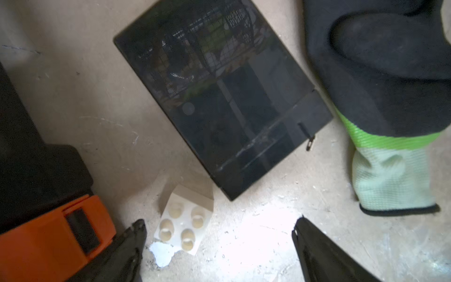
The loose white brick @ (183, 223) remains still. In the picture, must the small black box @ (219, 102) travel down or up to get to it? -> down
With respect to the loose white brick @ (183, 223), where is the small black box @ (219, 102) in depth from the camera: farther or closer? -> closer
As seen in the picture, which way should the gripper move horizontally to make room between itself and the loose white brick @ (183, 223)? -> right
